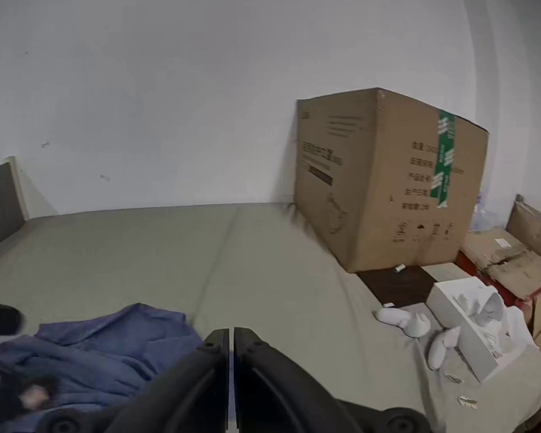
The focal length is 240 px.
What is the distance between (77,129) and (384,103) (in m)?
1.227

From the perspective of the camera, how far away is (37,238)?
0.679 metres

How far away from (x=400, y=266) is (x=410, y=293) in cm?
12.6

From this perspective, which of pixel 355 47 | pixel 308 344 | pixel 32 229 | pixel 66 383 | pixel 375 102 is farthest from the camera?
pixel 355 47

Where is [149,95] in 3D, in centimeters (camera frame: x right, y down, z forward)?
(-50.8, -55.0, 87.3)

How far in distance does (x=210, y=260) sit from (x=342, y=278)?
15.10 inches

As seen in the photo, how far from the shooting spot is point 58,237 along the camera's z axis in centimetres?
71.0

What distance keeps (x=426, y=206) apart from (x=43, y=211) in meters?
1.737

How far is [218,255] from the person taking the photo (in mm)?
698

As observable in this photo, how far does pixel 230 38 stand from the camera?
2.808 ft

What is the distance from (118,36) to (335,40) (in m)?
0.998

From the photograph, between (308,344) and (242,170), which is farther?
(242,170)

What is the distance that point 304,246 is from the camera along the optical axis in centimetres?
79.6

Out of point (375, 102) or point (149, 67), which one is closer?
point (375, 102)

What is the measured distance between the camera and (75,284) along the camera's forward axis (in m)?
0.481

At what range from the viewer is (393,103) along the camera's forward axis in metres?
0.501

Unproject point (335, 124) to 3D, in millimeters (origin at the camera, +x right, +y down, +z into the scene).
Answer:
(215, -294, 726)

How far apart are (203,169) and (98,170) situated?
527mm

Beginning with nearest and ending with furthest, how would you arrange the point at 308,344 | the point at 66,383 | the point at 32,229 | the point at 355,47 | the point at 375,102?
the point at 66,383 < the point at 308,344 < the point at 375,102 < the point at 32,229 < the point at 355,47

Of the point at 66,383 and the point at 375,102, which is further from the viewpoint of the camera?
the point at 375,102

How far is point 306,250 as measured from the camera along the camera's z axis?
0.772 meters

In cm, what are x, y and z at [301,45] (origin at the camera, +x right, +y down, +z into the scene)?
(17.5, -78.6, 93.0)

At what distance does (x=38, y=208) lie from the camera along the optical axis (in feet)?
2.908
